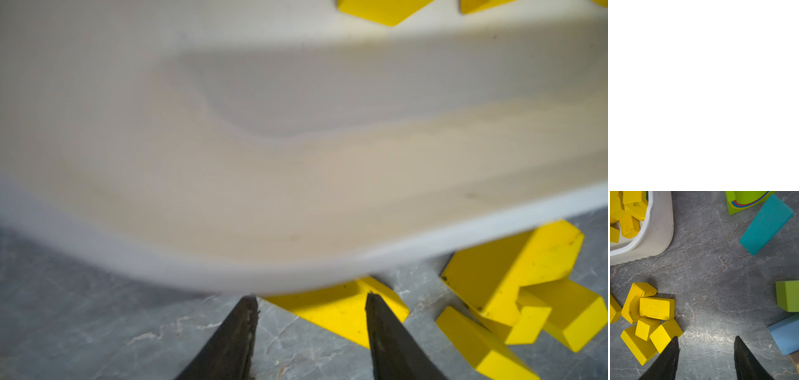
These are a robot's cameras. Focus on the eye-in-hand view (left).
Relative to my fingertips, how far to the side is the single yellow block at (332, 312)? 1.3 cm to the right
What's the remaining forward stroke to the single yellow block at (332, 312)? About 0.9 cm
